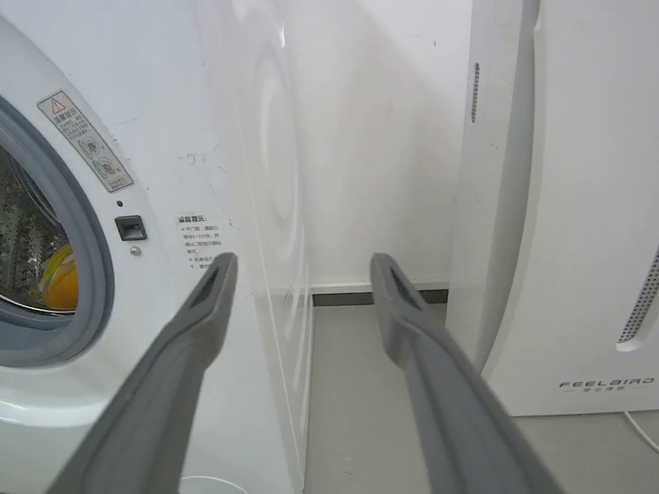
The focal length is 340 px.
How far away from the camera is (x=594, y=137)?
37.5 centimetres

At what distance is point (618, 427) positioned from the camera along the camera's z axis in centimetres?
59.6

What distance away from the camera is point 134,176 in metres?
0.232

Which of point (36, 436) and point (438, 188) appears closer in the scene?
point (36, 436)

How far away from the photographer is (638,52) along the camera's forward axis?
1.101ft

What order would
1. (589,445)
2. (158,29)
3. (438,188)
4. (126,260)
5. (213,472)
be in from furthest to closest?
(438,188) > (589,445) > (213,472) > (126,260) > (158,29)

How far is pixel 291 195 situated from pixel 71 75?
0.397m

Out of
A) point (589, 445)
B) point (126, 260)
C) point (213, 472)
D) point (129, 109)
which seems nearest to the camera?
point (129, 109)

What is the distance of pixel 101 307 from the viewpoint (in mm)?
310

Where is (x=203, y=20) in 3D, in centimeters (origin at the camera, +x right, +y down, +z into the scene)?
(-7.6, -13.9, 19.6)

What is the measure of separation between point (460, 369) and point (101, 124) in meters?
0.257

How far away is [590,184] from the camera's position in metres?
0.397

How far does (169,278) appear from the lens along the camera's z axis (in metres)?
0.294

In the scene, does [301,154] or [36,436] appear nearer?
[36,436]

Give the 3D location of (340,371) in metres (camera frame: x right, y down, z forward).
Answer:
(0.022, 0.268, 0.733)

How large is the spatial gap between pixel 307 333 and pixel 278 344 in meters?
0.345

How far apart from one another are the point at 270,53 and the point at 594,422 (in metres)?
0.795

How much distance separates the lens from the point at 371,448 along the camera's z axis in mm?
585

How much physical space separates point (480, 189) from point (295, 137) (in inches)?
14.54

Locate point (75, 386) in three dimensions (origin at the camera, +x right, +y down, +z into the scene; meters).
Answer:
(-0.303, 0.168, 0.372)

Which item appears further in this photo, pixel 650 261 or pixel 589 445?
pixel 589 445

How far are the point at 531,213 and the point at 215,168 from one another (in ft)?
1.229

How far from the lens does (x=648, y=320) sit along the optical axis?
1.628 feet
